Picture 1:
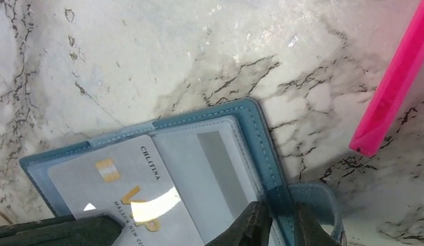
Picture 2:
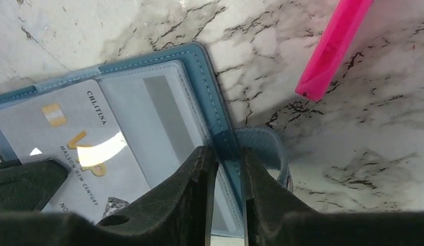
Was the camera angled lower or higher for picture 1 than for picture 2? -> Higher
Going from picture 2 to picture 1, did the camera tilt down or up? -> Up
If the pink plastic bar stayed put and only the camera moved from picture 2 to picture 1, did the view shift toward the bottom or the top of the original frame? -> The top
